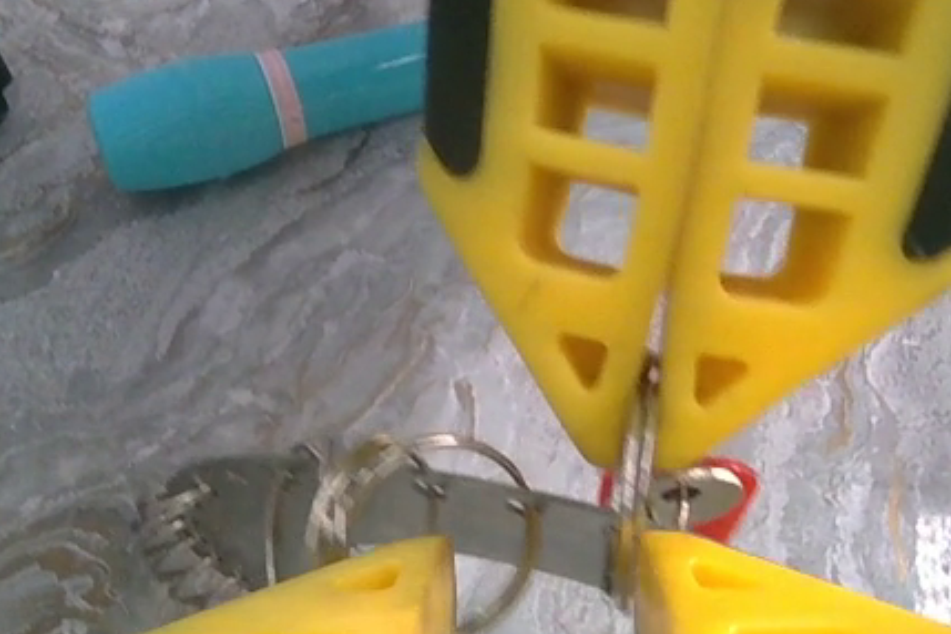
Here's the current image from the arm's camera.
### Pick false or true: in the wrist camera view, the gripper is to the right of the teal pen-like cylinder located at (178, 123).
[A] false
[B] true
[B] true

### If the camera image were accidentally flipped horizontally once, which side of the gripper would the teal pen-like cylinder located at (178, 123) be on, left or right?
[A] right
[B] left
[A] right

